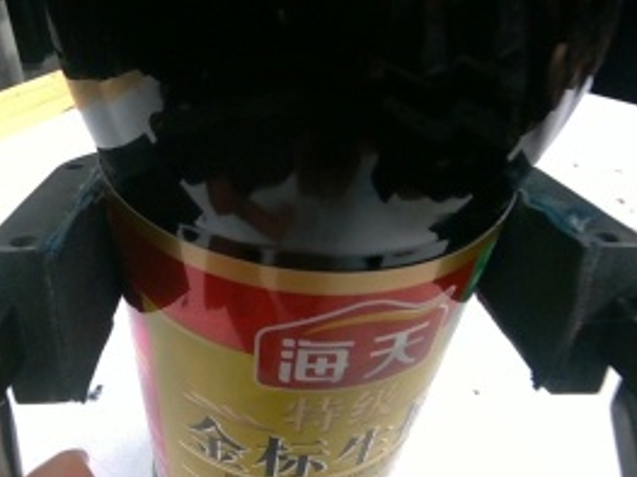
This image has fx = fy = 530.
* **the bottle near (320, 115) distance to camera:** 5.2 centimeters
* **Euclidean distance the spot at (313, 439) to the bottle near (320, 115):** 5.7 centimeters
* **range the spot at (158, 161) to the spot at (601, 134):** 40.7 centimeters
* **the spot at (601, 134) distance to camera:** 39.5 centimeters
